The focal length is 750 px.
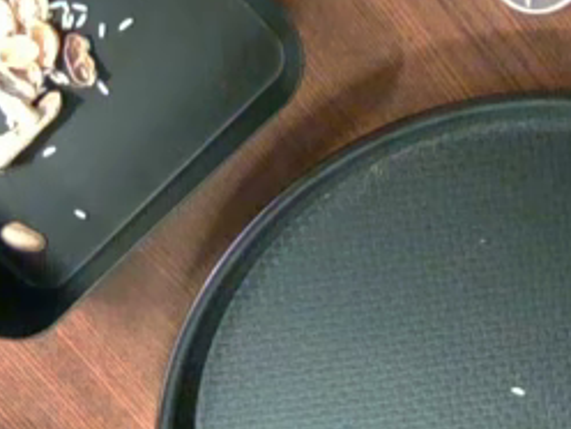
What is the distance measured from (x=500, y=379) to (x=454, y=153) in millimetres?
119

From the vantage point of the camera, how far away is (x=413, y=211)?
352mm

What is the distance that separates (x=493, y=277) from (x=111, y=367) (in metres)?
0.192

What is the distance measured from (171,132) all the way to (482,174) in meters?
0.145

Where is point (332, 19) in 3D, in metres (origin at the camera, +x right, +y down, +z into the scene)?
(0.022, -0.088, 0.333)

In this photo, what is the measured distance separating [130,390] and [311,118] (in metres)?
0.162

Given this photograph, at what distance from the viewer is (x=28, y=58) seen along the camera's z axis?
1.116 feet

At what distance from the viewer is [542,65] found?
0.334m

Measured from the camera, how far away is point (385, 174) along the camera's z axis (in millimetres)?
347

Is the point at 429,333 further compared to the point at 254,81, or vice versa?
the point at 429,333

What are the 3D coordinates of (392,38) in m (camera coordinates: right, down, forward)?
(0.049, -0.080, 0.334)

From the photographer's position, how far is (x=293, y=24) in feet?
1.099

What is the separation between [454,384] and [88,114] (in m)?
0.219

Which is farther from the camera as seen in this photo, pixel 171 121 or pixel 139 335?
pixel 139 335

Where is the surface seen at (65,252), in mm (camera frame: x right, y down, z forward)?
(-102, 18, 363)

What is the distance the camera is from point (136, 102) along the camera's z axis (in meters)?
0.344

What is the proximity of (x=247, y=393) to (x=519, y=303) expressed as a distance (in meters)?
0.142

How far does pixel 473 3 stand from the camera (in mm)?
329

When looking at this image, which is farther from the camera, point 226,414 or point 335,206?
point 226,414

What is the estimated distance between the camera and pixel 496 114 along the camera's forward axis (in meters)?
0.332

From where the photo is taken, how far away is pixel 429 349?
36.9 cm
